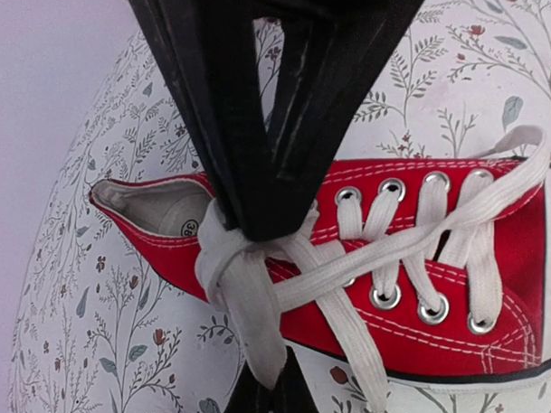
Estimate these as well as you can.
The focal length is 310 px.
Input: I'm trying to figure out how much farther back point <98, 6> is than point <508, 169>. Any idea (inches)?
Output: 14.4
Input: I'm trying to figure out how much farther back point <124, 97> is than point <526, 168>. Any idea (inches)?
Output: 11.7
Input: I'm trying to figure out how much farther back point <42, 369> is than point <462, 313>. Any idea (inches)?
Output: 6.6
